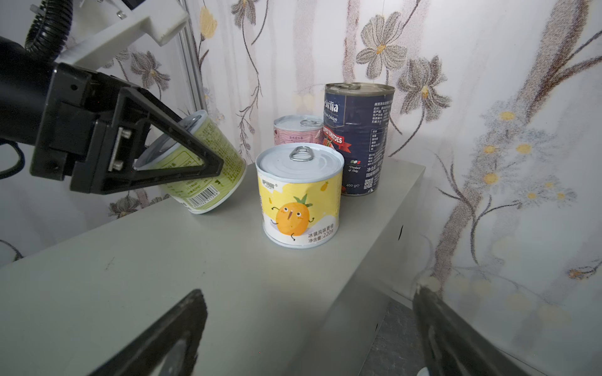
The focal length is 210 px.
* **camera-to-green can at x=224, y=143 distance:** 21.0 centimetres
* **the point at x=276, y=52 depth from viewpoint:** 52.6 centimetres
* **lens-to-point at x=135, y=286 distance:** 14.9 centimetres
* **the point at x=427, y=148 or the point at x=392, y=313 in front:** The point at x=427, y=148
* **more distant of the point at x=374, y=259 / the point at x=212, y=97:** The point at x=212, y=97
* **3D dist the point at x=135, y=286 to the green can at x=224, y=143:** 12.6 centimetres
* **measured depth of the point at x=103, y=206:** 62.3 centimetres
